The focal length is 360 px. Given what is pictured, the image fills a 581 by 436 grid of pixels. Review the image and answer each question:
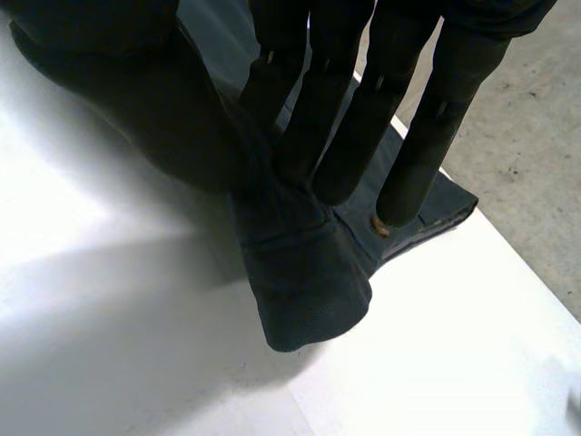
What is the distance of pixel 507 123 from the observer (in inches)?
21.95

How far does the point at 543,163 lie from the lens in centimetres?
53.3

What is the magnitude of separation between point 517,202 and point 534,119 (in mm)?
127

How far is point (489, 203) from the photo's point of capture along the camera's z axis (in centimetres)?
58.5

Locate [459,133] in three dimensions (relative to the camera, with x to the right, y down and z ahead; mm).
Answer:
(292, -139, 603)

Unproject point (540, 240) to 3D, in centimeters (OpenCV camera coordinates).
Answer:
(39.0, 3.9, 54.6)

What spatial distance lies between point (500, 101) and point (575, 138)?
0.12m

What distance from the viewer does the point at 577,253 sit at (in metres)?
0.52

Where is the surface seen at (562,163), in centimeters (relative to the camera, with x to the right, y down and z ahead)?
(40.3, -7.6, 51.9)

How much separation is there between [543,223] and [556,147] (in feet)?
0.38

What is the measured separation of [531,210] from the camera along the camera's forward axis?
550 mm

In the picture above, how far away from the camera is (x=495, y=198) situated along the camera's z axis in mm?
580

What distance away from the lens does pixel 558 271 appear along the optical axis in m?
0.54

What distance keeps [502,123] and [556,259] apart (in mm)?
224

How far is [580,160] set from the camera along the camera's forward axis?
0.51 meters

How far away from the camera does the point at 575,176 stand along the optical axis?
51.1cm
